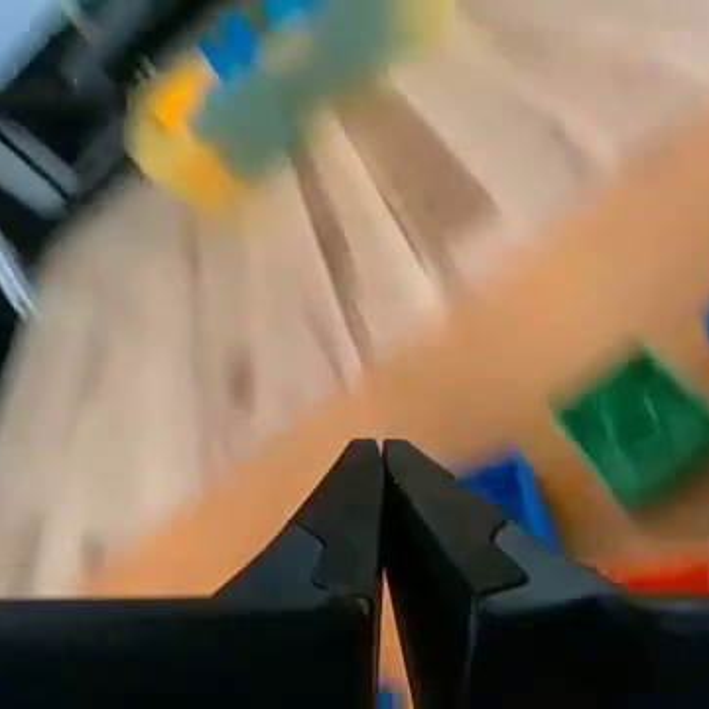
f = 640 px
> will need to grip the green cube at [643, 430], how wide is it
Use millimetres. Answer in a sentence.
The true width of the green cube at [643, 430] is 32 millimetres.
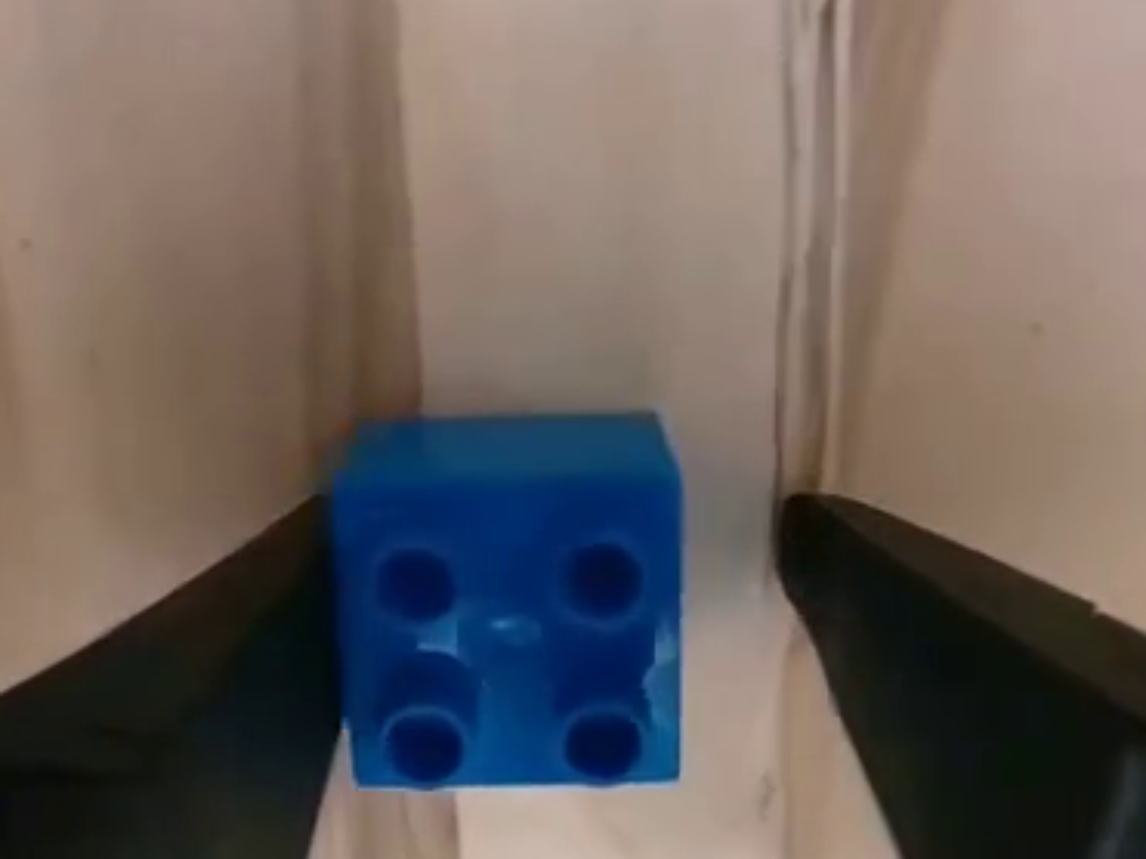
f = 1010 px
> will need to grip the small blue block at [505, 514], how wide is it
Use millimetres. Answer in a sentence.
The true width of the small blue block at [505, 514] is 30 millimetres.
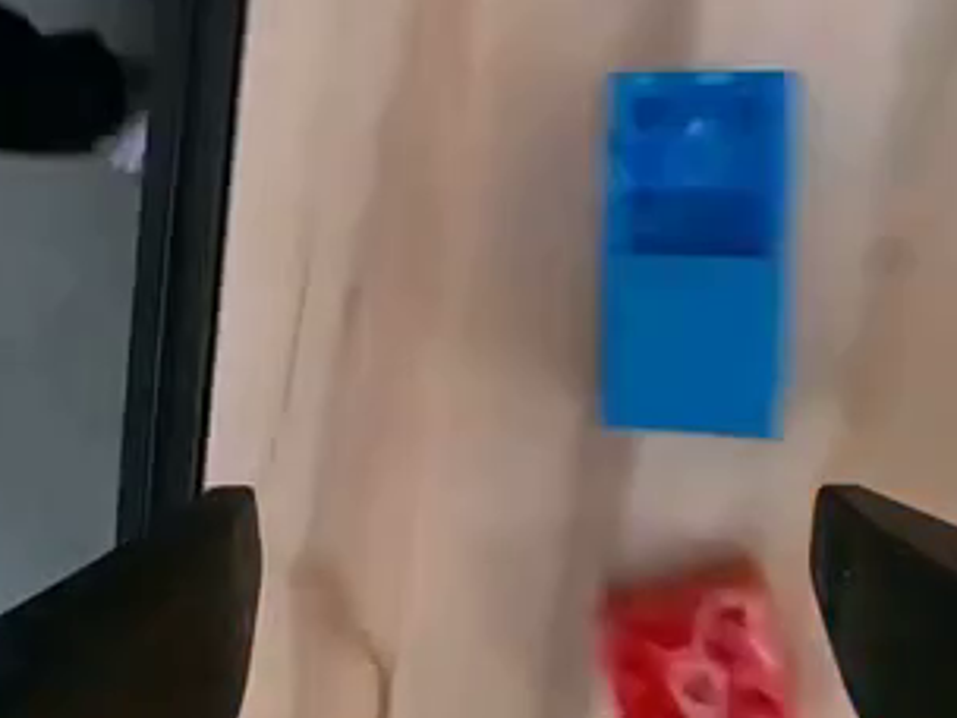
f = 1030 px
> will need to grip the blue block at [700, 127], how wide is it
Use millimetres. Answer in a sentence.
The true width of the blue block at [700, 127] is 30 millimetres.
